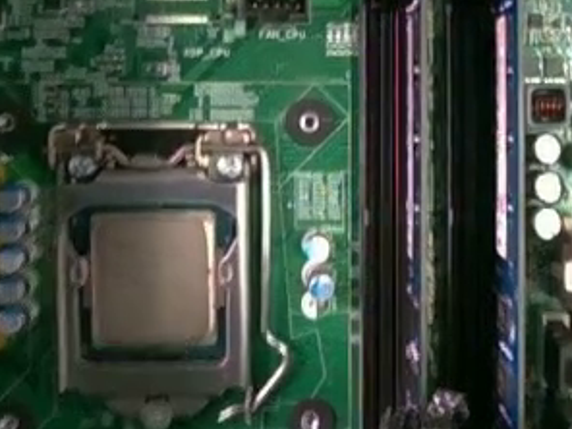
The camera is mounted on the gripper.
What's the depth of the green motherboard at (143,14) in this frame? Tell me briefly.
The green motherboard at (143,14) sits about 0.191 m away.
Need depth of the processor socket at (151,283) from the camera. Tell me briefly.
Looks like 0.192 m.
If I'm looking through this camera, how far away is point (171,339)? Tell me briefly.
It's 0.193 m away.
